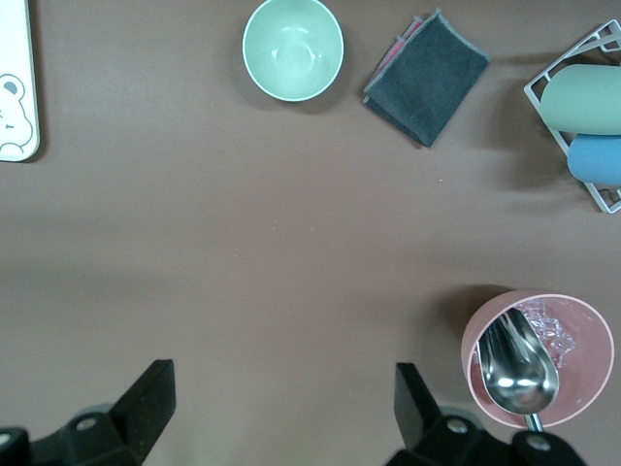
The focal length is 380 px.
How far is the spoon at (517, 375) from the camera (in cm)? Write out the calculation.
Actual size ≈ 9.7 cm
Edges: (489, 395), (549, 355)
Size in the image = sqrt((549 - 489)^2 + (395 - 355)^2) = 72 px
Distance from the camera = focal length * actual size / size in the image = 380 * 9.7 / 72 = 51.2 cm
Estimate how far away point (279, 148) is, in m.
0.520
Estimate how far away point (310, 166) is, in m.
0.526
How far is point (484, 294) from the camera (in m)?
0.573
